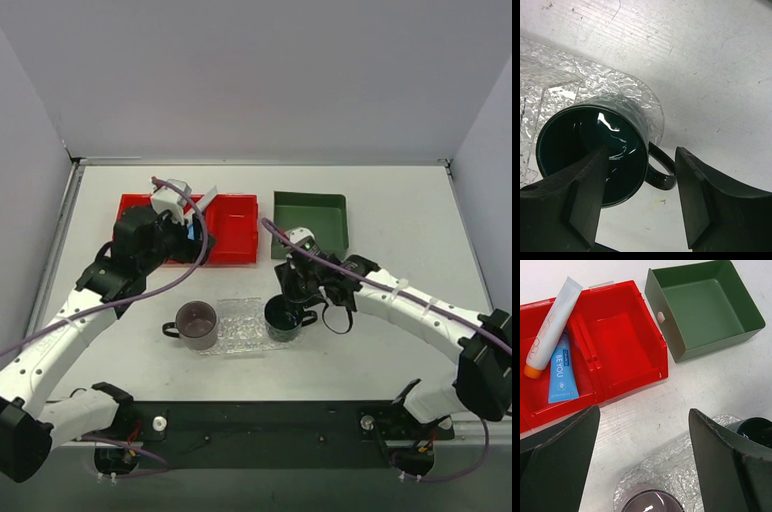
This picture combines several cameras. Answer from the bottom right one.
> Question for the scene: gripper goes 2 cm ahead in its facing direction — is the tray located at (677, 470) still beyond it? (Y/N)
Y
> Fingertips to the grey cup located at (650, 505), what's the distance? Answer in a sentence.
The gap is 18.7 cm.
> Ignoring left-right and up-down, how far ahead of the fingers along the gripper's axis is the green bin located at (709, 307)? Tell me briefly.
Something like 36.7 cm.
